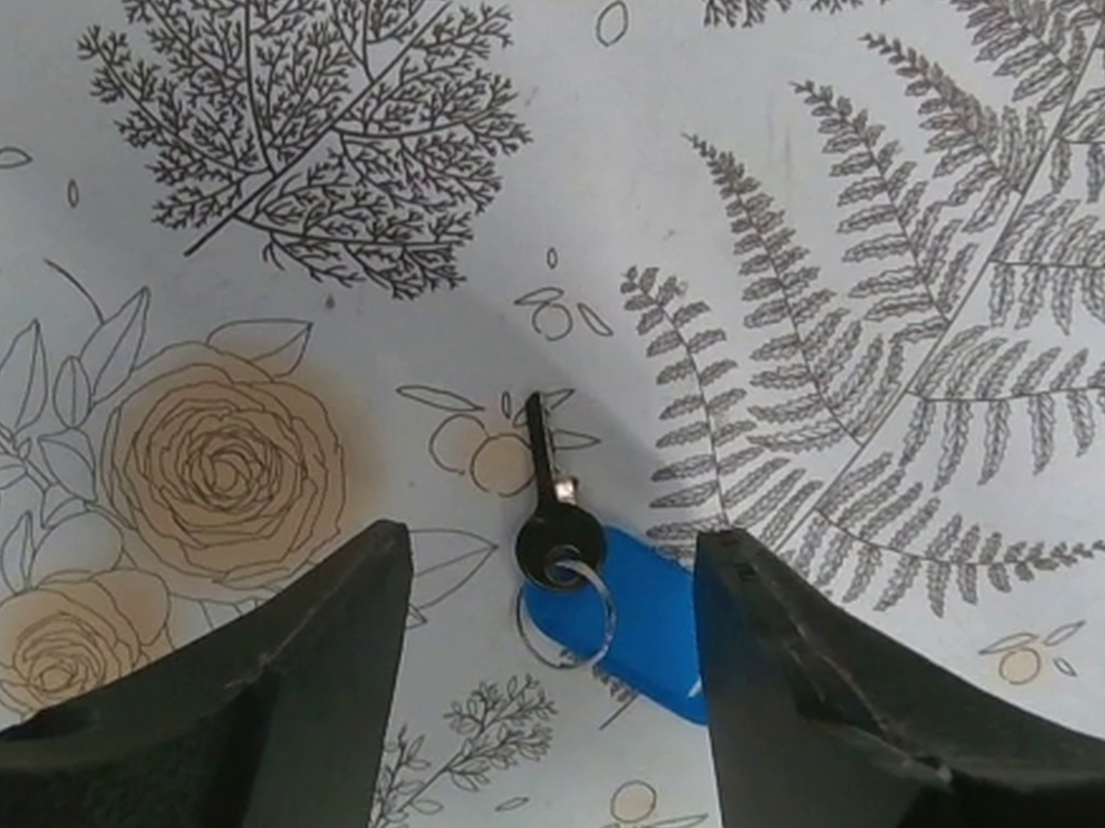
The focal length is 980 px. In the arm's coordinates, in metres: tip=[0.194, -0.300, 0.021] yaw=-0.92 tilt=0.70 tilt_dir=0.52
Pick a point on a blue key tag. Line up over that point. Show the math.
Blue key tag: at (652, 655)
Where the gripper would land: (541, 533)
Error right in the image ≈ 0.019 m
Error up in the image ≈ -0.022 m
Image right, in the arm's axes = (cos(yaw), sin(yaw)) = (cos(-0.92), sin(-0.92)) = (0.606, -0.796)
Image up, in the arm's axes = (-sin(yaw), cos(yaw)) = (0.796, 0.606)
Move = error right × image right + error up × image up = 0.019 × (0.606, -0.796) + (-0.022) × (0.796, 0.606) = (-0.006, -0.028) m
New position = tip + move = (0.194, -0.300) + (-0.006, -0.028) = (0.188, -0.328) m
Distance to move = √((-0.006)² + (-0.028)²) = 0.029 m
Already lined up (within 0.02 m)? 0.029 ≥ 0.02, so no
